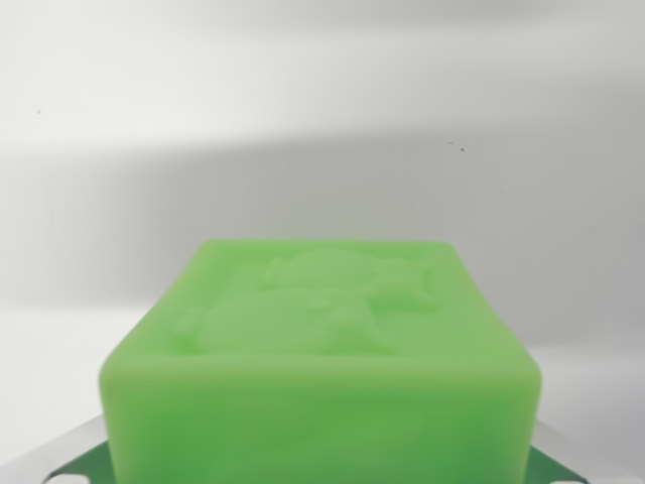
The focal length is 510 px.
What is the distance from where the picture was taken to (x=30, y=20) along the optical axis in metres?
0.13

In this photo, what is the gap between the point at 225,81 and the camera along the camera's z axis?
0.432ft

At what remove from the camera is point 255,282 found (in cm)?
8.9

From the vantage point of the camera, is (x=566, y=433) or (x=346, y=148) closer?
(x=346, y=148)

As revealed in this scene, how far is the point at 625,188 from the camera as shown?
13.9 centimetres

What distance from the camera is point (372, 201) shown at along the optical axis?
14.1 centimetres

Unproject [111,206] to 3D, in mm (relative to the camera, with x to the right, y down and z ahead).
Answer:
(-61, -10, 142)

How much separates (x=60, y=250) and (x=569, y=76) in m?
0.14

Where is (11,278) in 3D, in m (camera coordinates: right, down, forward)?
(-0.092, 0.010, 0.148)

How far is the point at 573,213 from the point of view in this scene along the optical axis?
142 mm

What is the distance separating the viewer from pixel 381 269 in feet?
0.30

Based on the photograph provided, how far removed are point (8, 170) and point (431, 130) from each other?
0.374 feet

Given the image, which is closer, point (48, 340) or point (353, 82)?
point (353, 82)

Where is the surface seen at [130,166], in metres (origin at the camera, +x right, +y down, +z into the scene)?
(-0.054, -0.021, 0.138)

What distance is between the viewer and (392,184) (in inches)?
5.49

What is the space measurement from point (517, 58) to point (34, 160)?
0.13 meters

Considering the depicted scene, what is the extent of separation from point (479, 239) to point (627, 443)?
8.6 centimetres

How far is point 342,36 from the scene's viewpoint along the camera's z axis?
0.13 meters

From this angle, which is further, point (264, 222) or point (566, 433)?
point (566, 433)

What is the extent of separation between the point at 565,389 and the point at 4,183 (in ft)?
0.57

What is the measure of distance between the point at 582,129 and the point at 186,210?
108mm
